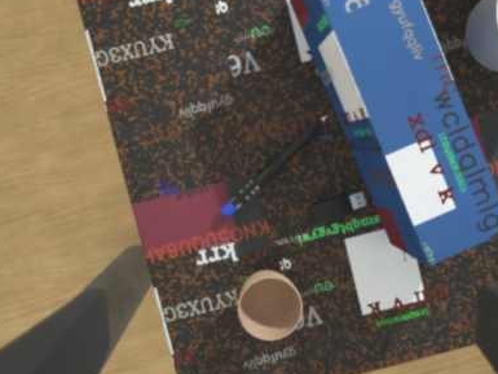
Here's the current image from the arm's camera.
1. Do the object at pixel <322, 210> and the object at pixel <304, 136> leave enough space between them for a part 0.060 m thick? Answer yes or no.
No.
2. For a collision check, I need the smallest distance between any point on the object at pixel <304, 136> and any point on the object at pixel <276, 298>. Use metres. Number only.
0.049
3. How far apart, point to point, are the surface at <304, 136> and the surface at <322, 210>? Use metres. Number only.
0.062
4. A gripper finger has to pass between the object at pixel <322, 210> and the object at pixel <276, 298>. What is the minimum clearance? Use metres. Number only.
0.049
